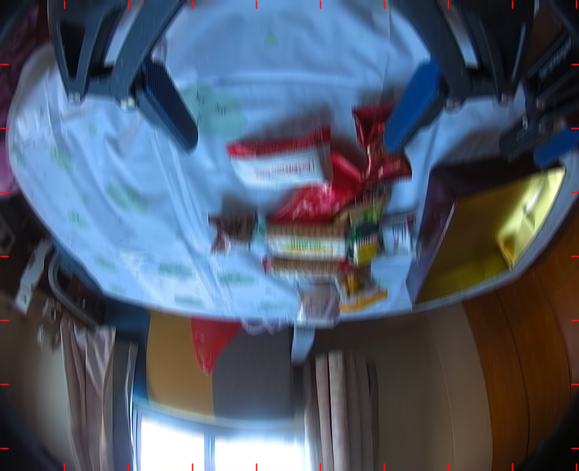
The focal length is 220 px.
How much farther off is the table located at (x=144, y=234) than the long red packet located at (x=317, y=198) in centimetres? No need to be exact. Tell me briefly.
The table located at (x=144, y=234) is 5 cm farther back.
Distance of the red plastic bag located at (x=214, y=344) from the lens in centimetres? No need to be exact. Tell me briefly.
The depth is 60 cm.
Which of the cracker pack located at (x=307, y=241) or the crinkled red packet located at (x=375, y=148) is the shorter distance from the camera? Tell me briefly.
The nearer one is the crinkled red packet.
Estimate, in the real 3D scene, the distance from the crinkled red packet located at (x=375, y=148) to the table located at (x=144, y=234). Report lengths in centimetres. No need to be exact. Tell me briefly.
Best guess: 30 cm.
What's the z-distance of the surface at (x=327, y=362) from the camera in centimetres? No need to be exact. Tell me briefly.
Roughly 92 cm.
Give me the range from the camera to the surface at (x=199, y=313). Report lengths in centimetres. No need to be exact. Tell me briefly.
The depth is 45 cm.
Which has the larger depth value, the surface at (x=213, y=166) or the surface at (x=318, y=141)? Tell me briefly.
The surface at (x=213, y=166) lies farther out.
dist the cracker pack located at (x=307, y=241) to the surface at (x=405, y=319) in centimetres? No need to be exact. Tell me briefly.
The distance is about 152 cm.
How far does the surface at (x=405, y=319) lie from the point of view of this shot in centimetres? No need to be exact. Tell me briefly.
The depth is 132 cm.
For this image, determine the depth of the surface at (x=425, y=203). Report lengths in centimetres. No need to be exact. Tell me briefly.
It's roughly 23 cm from the lens.
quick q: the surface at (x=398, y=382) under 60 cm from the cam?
No
